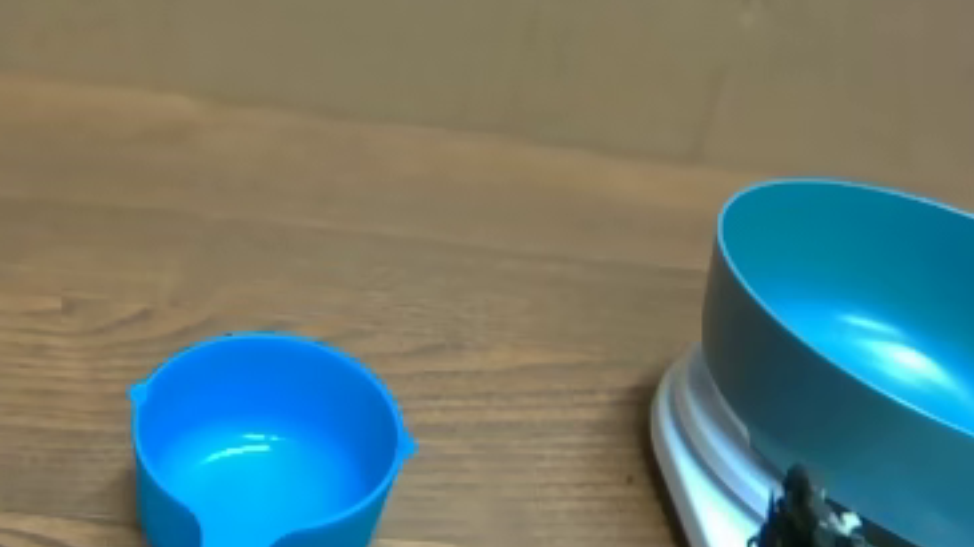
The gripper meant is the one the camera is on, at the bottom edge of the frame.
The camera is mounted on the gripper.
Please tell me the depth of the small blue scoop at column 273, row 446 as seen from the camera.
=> 31.8 centimeters.
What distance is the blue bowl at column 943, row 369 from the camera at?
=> 36.5 centimeters.
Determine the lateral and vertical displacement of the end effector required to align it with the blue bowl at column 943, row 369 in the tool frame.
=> Right 24.6 centimeters; down 14.3 centimeters.
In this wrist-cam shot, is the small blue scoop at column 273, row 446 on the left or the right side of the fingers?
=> Left.
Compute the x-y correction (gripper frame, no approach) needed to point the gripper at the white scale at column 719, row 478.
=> Right 13.1 centimeters; down 15.1 centimeters.
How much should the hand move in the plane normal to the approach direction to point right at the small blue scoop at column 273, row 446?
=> Left 3.3 centimeters; down 14.0 centimeters.
